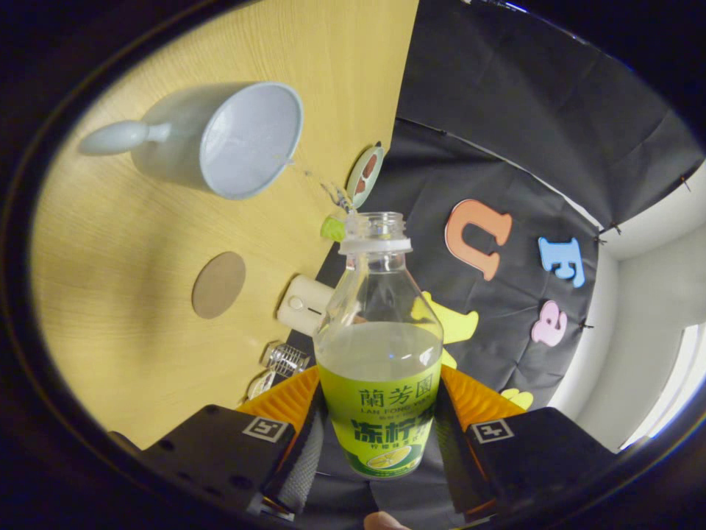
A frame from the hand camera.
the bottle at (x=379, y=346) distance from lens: 90 mm
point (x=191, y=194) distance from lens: 179 mm
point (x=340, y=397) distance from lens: 93 mm
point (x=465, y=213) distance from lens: 851 mm
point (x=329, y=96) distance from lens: 274 mm
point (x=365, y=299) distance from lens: 100 mm
